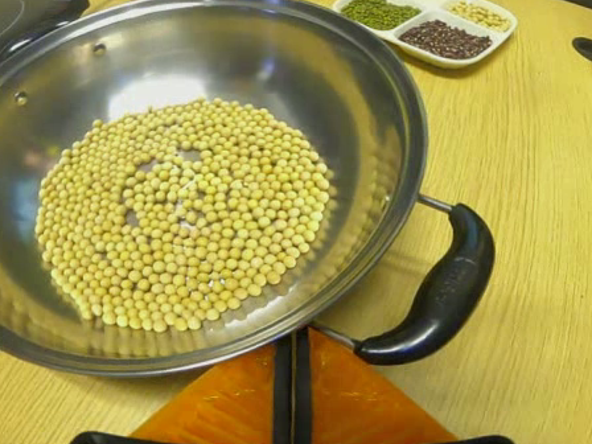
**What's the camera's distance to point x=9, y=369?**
roughly 7 inches

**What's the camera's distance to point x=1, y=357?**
roughly 7 inches

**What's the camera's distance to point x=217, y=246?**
roughly 8 inches

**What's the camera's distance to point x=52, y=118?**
roughly 10 inches

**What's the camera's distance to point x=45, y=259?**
roughly 8 inches

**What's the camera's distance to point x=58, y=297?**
roughly 8 inches

